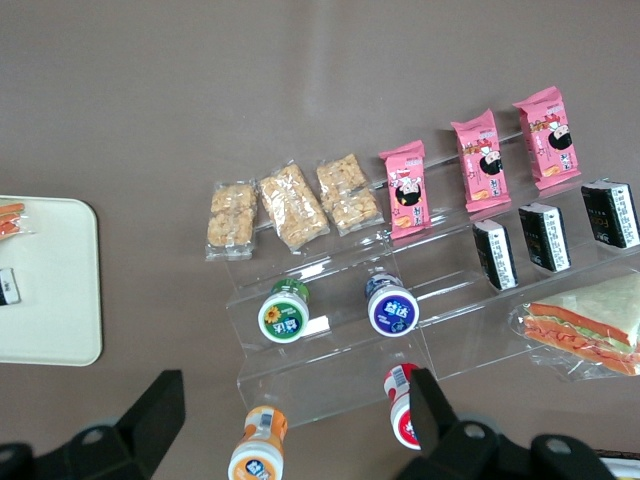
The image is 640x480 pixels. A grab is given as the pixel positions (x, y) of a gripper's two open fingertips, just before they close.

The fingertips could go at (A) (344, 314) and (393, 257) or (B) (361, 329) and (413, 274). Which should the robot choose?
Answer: B

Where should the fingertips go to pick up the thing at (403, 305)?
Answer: [[360, 320], [420, 292]]

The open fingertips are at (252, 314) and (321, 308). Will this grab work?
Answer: Yes

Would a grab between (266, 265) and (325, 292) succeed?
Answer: No

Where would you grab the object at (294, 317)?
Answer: [[255, 300], [316, 320]]

